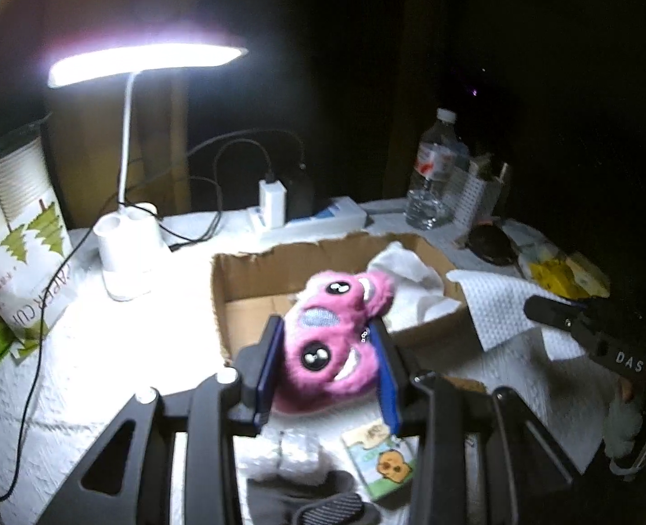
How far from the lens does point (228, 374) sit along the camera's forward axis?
0.259 feet

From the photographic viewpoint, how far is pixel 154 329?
0.25 meters

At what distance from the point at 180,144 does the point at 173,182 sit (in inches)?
3.28

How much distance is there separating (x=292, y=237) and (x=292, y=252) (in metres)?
0.12

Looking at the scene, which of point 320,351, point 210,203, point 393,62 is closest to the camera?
point 320,351

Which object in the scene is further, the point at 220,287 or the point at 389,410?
the point at 220,287

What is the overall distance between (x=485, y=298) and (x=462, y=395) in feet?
0.43

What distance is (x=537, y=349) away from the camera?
0.29m

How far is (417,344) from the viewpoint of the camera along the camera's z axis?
28.0 centimetres

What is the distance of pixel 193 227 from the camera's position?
0.40 m

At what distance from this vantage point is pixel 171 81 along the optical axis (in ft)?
1.13

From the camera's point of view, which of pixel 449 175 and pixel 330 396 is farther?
pixel 449 175

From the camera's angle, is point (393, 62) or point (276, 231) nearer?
point (276, 231)

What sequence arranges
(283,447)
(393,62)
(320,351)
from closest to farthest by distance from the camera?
(320,351) < (283,447) < (393,62)

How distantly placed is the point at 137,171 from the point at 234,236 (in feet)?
0.81

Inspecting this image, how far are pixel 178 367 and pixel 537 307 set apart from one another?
31.0 cm

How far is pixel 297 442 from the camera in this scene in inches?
6.55

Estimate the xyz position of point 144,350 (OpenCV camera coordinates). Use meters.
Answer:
(-0.183, 0.092, 0.232)

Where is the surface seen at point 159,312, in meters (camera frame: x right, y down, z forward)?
(-0.186, 0.058, 0.273)

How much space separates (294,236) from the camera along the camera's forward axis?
41.3cm

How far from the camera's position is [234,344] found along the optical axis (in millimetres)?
259

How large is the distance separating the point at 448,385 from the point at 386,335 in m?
0.04

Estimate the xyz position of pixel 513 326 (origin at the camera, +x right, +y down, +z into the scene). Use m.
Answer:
(0.140, 0.048, 0.165)
